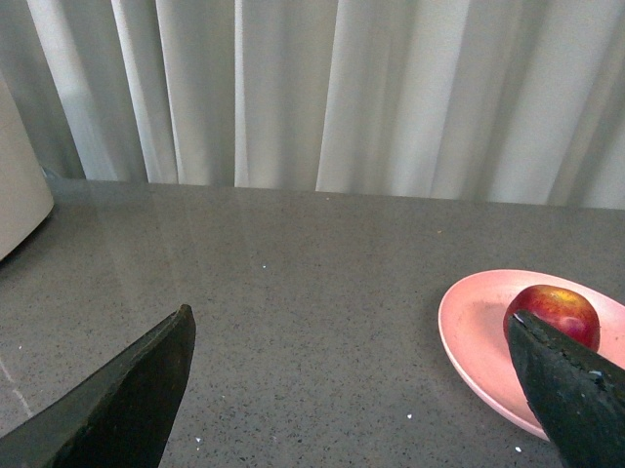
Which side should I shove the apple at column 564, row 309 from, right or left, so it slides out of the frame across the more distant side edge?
right

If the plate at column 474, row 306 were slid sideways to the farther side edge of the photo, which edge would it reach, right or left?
left

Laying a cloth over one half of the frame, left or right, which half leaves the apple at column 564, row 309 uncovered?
left

